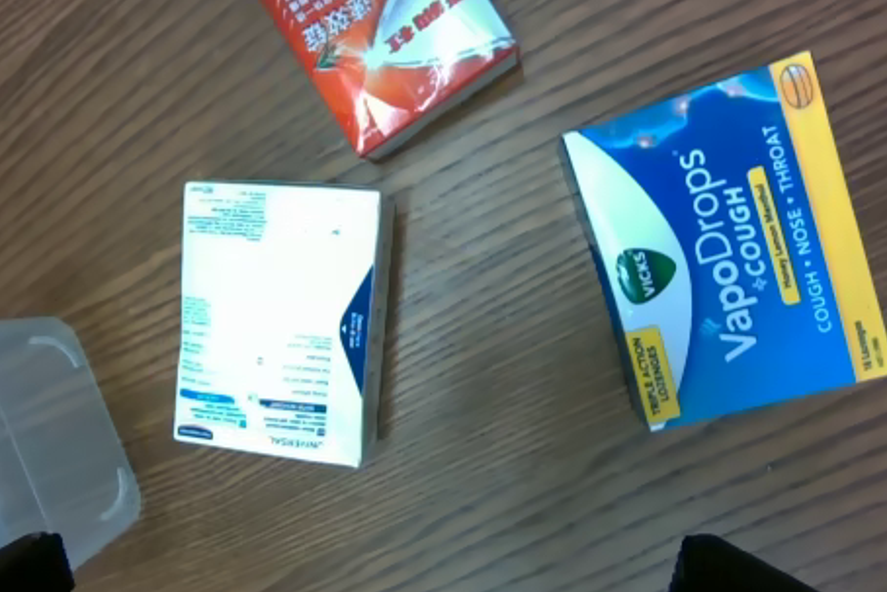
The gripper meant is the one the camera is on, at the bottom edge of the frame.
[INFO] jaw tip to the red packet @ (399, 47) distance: 19.9 centimetres.
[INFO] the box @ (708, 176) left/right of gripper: Right.
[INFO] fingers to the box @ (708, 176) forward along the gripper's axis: 14.8 centimetres.
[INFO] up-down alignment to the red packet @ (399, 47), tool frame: Up: 7.1 centimetres.
